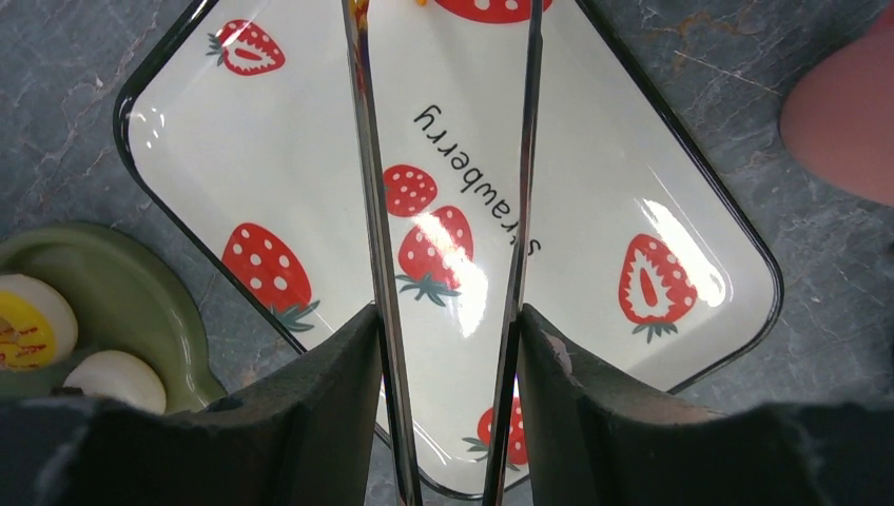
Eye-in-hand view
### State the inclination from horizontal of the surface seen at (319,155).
approximately 0°

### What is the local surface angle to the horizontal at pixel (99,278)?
approximately 7°

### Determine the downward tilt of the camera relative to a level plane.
approximately 72°

